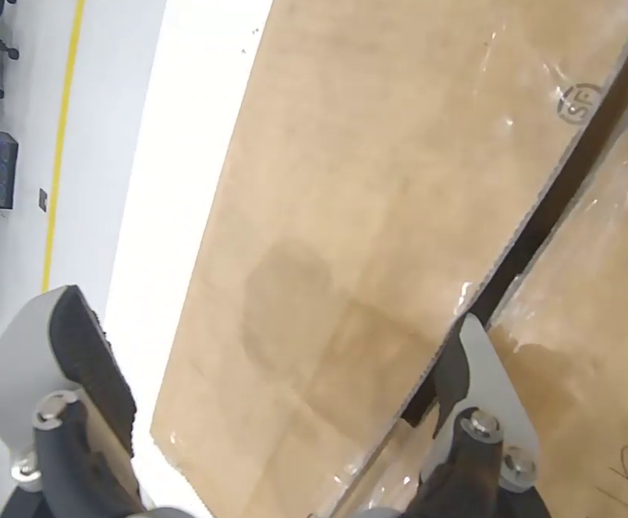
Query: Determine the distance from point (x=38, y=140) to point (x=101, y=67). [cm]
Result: ~75.7 centimeters
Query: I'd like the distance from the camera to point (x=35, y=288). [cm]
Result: It's about 217.2 centimeters away.
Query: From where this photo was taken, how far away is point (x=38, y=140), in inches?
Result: Looks like 78.6 inches.
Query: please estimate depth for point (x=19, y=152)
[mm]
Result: Point (x=19, y=152) sits about 2155 millimeters away.
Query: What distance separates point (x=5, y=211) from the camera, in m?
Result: 2.358 meters or so.
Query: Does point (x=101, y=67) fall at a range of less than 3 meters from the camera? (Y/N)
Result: Y
